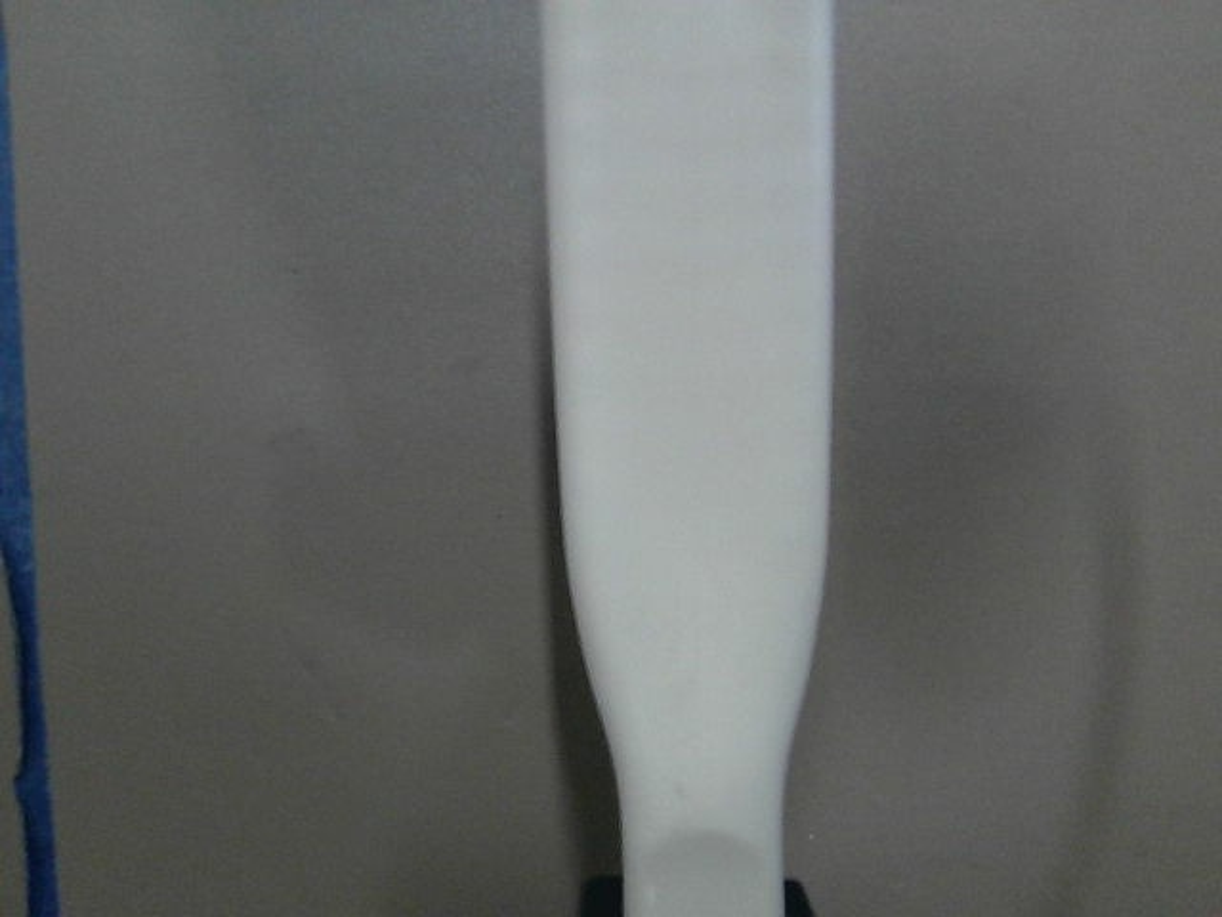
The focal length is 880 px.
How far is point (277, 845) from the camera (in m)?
0.23
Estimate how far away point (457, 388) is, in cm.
22.2
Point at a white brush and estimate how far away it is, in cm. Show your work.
Location: (690, 106)
Edge pixels: (560, 458), (827, 458)
Size in pixels = 827 − 560 = 267 px
True size ≈ 3.6 cm
Depth = focal length × true size ÷ size in pixels = 880 × 3.6 ÷ 267 = 11.9 cm
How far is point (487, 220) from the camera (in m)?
0.22
